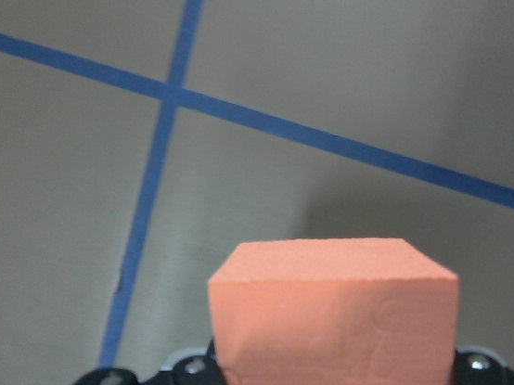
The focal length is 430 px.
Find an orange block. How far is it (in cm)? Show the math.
Position in the image: (334, 329)
Edges: (215, 341), (454, 341)
Apparent span = 454 − 215 = 239 px
True span ≈ 5.6 cm
Distance = focal length × true span ÷ apparent span = 430 × 5.6 ÷ 239 = 10.1 cm
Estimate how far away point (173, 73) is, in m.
0.238
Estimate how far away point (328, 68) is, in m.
0.233
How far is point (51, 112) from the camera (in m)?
0.246
